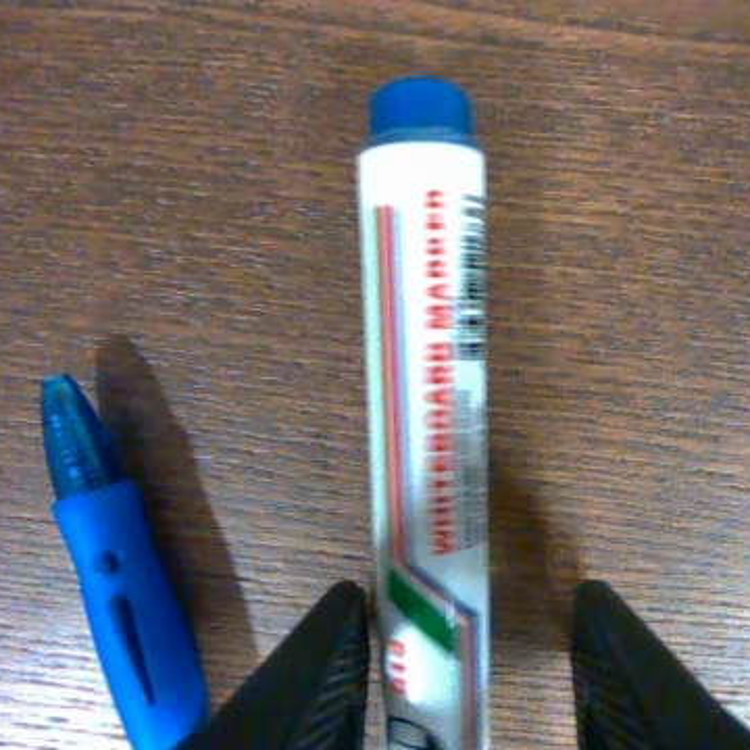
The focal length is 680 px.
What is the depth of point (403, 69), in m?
0.096
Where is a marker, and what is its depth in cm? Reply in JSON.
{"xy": [419, 163], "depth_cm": 7.7}
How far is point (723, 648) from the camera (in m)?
0.099
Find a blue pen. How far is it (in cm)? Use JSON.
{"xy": [136, 617], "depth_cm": 9.5}
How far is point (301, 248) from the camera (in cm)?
9.9
